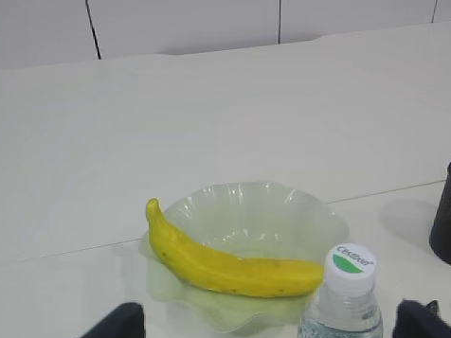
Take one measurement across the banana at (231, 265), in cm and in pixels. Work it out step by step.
Physical size ≈ 16.8 cm
Edge pixels: (149, 232), (304, 294)
Size in the image = √((304 − 149)² + (294 − 232)²) = 167 px
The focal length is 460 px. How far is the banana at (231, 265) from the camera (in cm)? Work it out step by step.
Distance from the camera = focal length × physical size ÷ size in the image = 460 × 16.8 ÷ 167 = 46.3 cm
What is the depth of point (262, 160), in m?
0.696
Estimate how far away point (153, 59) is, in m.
0.998
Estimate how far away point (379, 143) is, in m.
0.730
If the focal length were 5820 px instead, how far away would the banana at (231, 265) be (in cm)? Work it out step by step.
Distance from the camera = focal length × physical size ÷ size in the image = 5820 × 16.8 ÷ 167 = 585.5 cm
